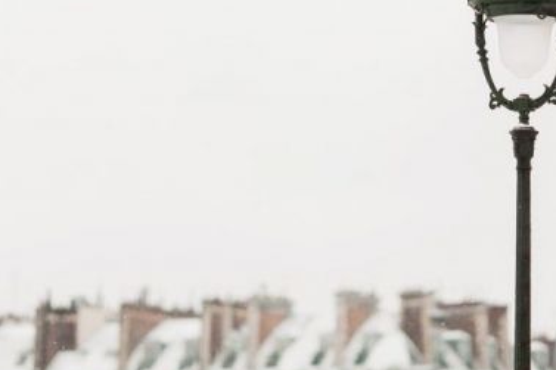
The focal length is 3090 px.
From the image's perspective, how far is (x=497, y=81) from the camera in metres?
13.7

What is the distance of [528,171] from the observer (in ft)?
43.7

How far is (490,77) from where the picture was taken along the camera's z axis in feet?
44.8

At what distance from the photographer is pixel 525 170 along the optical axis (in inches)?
524

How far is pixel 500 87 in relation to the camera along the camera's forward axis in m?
13.6

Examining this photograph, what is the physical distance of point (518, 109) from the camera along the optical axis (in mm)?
13582
